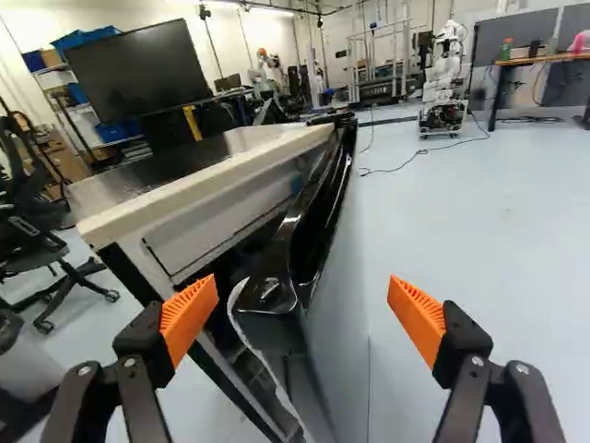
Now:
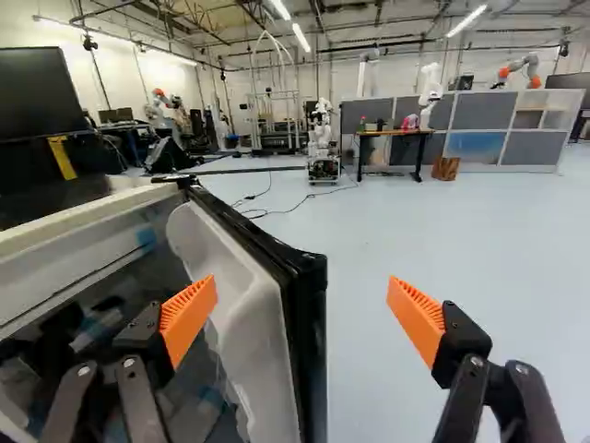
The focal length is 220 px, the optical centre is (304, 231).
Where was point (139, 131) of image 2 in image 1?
[246, 96]
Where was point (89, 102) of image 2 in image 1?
[207, 72]
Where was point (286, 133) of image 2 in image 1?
[390, 78]
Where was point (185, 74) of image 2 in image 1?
[282, 28]
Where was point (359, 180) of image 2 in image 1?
[491, 129]
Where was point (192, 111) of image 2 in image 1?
[289, 68]
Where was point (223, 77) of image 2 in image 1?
[320, 24]
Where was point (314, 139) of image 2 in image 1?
[433, 79]
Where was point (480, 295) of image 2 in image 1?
out of view
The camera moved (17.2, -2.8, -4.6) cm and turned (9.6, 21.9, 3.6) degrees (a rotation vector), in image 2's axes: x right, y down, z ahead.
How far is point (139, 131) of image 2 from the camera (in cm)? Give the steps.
Match in image 1: (246, 96)
Lens distortion: small
With the camera's turn undone = (246, 96) rotated by (-9.6, -21.9, -3.6) degrees = (142, 129)
Disparity in x = 142 - 139 = 3 px, too small to triangulate
Depth: about 550.6 cm
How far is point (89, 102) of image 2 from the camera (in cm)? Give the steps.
Match in image 1: (207, 72)
Lens distortion: too large to triangulate
Depth: about 474.6 cm
